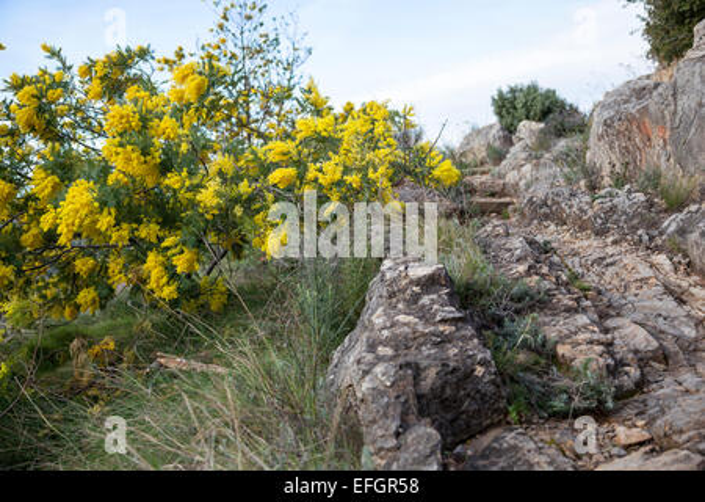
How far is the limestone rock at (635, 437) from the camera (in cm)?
194.4
